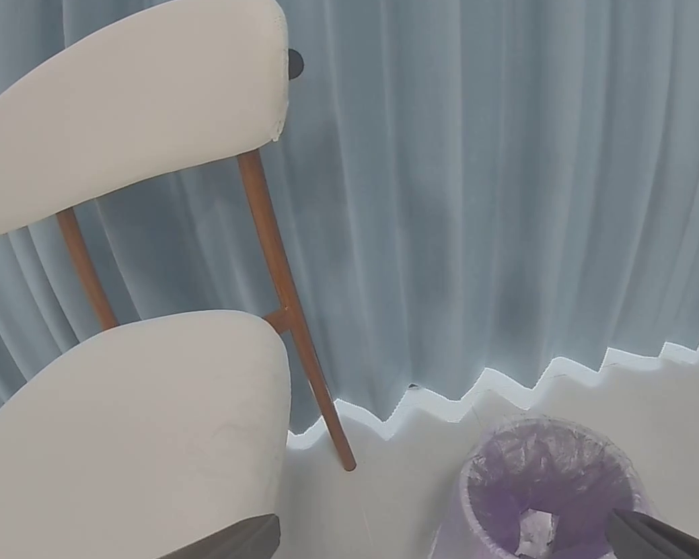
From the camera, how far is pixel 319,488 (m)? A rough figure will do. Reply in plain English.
I'd say 0.65 meters.
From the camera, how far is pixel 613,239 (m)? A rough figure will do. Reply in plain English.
I'd say 0.63 meters.
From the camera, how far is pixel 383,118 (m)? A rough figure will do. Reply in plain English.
I'd say 0.59 meters.
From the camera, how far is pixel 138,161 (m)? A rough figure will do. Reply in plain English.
I'd say 0.40 meters.
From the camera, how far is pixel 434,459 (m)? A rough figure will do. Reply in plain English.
I'd say 0.66 meters.
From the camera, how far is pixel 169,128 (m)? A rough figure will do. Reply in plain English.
I'd say 0.36 meters.
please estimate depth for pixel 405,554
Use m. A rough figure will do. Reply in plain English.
Estimated at 0.48 meters.
